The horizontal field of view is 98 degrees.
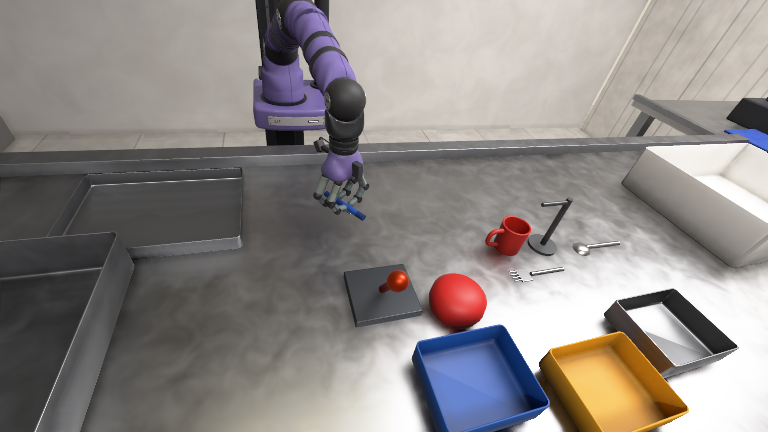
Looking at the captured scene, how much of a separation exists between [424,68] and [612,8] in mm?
1826

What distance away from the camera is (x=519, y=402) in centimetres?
54.3

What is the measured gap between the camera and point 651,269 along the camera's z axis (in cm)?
83.1

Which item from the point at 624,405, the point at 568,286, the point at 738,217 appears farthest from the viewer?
the point at 738,217

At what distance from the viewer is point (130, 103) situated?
8.221 feet

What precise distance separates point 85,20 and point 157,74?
44.9cm

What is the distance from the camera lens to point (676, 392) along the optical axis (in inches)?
23.38

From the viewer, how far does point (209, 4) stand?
7.385 feet

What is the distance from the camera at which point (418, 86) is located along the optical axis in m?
3.044

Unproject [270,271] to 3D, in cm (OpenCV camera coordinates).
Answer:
(-22.9, 11.2, 68.0)

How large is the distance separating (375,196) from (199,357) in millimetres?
540

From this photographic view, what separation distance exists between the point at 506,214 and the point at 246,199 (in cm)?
68.5

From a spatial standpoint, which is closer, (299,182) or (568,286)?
(568,286)

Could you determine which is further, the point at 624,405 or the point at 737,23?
the point at 737,23

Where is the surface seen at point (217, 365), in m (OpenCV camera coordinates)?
(-0.262, 0.235, 0.530)

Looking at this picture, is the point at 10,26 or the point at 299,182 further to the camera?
the point at 10,26

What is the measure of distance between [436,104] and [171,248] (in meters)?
2.937

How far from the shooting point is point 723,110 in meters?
2.097

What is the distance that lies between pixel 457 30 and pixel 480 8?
234 mm

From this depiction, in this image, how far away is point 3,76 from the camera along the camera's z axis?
2.204 m

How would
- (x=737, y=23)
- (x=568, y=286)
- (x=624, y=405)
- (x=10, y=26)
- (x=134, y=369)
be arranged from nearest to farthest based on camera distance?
(x=134, y=369)
(x=624, y=405)
(x=568, y=286)
(x=10, y=26)
(x=737, y=23)

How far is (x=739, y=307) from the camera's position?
77.1 centimetres

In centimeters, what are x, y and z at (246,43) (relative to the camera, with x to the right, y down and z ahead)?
(-100.3, -125.8, 245.7)
